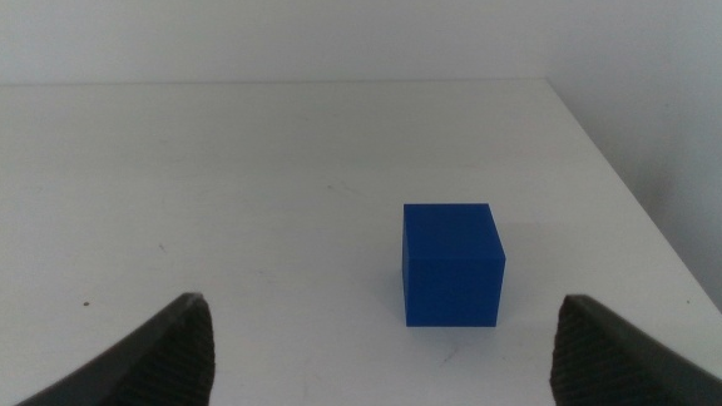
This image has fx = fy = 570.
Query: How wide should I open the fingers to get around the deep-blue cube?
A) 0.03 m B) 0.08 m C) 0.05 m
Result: C)
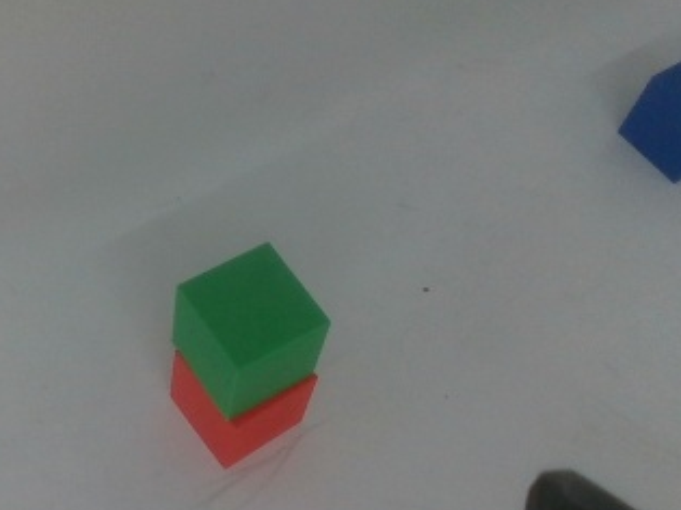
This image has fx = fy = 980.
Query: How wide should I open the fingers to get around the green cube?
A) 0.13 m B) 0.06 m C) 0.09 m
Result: B)
